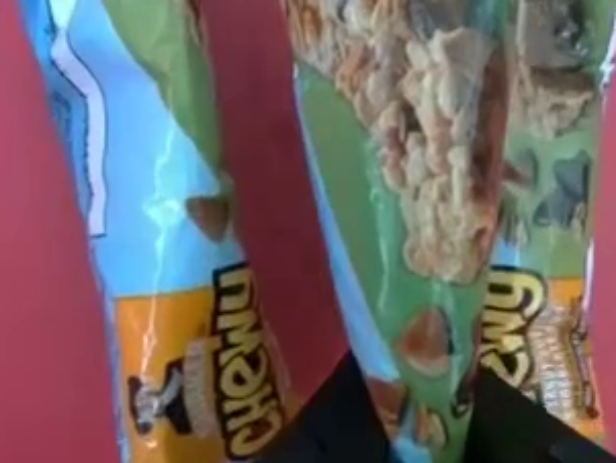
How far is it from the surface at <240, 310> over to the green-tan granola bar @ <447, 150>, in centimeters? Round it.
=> About 4 cm
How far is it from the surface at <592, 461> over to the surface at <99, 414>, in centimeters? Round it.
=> About 9 cm
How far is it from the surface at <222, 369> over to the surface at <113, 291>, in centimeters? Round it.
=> About 2 cm
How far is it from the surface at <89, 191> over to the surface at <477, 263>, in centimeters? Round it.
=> About 5 cm
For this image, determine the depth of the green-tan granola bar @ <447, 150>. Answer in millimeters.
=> About 68 mm
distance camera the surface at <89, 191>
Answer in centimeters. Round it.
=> About 9 cm
